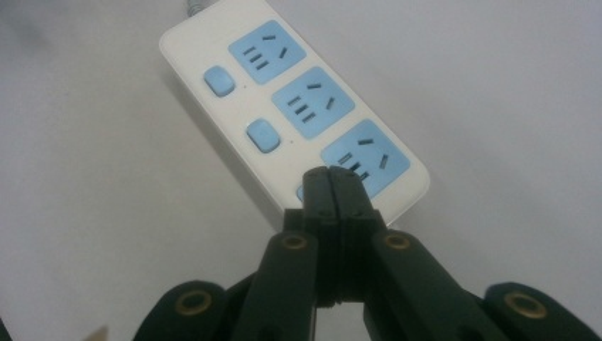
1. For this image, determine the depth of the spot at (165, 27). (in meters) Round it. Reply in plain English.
The camera is separated from the spot at (165, 27) by 0.22 m.
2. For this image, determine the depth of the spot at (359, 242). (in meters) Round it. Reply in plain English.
The camera is separated from the spot at (359, 242) by 0.08 m.
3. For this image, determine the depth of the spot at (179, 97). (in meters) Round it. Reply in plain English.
The camera is separated from the spot at (179, 97) by 0.20 m.
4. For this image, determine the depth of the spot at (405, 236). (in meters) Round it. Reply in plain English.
The camera is separated from the spot at (405, 236) by 0.07 m.
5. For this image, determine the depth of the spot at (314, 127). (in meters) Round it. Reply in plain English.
The camera is separated from the spot at (314, 127) by 0.16 m.
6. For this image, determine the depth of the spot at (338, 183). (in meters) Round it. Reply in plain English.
The camera is separated from the spot at (338, 183) by 0.10 m.
